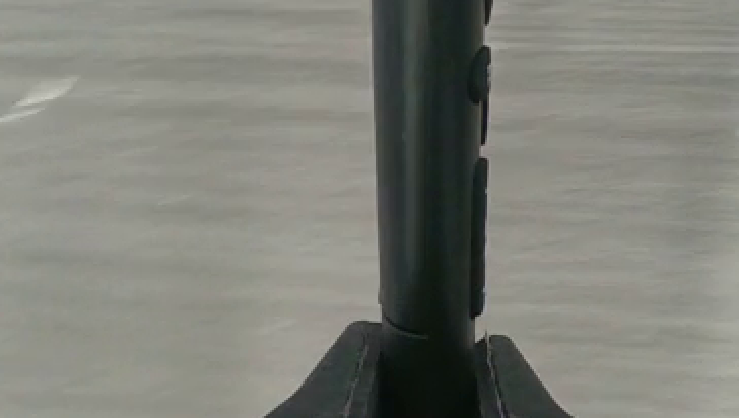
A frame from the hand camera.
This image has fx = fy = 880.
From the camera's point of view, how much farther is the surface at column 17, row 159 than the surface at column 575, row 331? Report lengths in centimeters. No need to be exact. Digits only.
5
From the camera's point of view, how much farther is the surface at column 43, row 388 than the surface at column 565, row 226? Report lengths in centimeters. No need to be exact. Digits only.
4
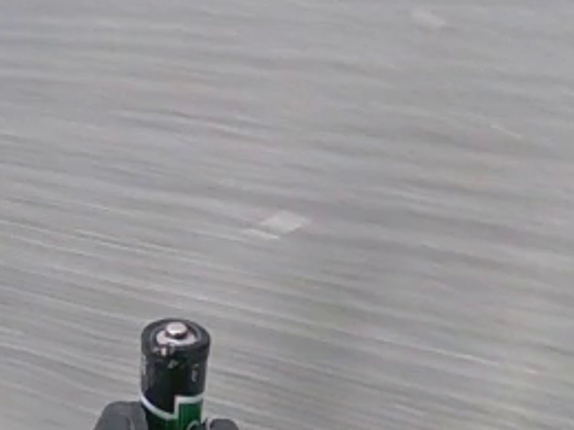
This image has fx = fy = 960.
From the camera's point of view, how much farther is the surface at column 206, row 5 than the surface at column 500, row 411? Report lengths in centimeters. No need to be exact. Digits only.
15
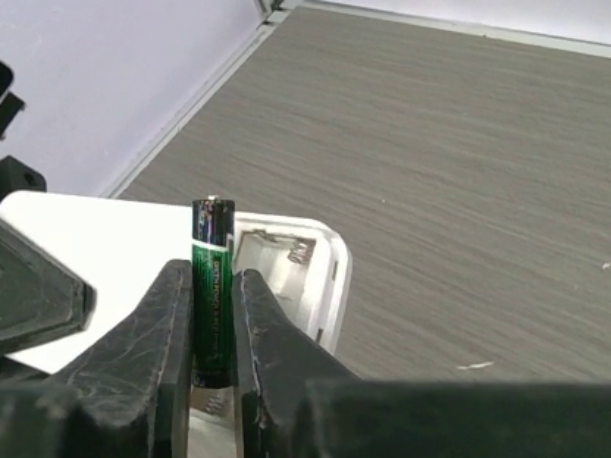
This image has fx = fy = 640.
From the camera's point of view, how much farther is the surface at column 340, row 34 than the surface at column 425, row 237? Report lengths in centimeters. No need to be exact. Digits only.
21
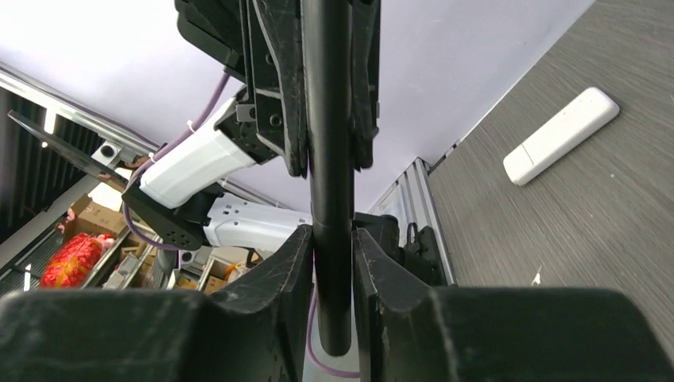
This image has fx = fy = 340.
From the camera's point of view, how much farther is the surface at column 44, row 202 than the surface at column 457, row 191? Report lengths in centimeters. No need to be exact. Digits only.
292
